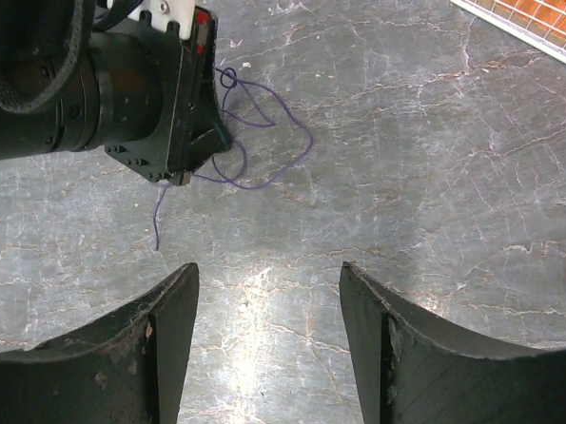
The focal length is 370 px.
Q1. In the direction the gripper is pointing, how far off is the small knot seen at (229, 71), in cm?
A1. 22.7 cm.

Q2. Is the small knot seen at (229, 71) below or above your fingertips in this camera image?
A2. Above.

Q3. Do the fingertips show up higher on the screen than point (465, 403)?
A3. Yes.

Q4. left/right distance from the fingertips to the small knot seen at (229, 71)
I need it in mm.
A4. Left: 32 mm.

